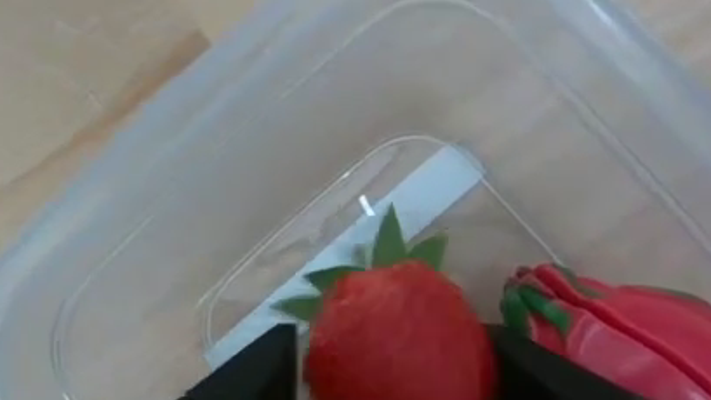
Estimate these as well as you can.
Query: From the camera's view, does the gripper sit left or right of the red pepper?
Result: left
Query: Can you tell me if the strawberry seen at (400, 360) is right or left of the red pepper in this shot?
Result: left
